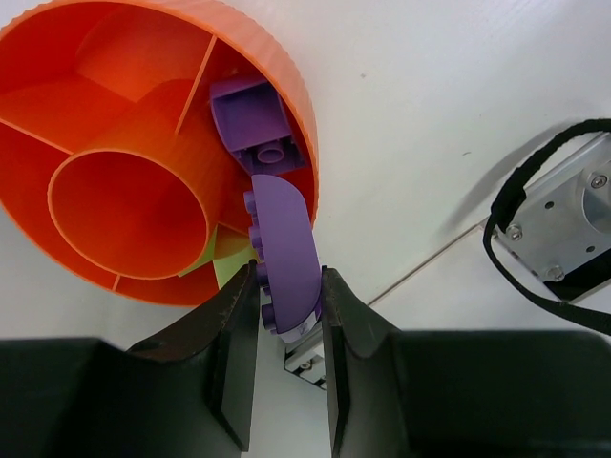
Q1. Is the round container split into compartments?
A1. Yes, it has dividers inside.

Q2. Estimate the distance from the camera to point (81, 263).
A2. 194 mm.

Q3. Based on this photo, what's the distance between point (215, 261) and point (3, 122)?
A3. 103 mm.

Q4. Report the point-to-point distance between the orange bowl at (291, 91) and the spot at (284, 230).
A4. 58 mm.

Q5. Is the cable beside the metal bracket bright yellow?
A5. No, that cable is black.

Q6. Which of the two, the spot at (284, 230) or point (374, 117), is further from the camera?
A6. Point (374, 117).

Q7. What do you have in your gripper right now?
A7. I'm holding a purple toy brick with a curved side and studs.

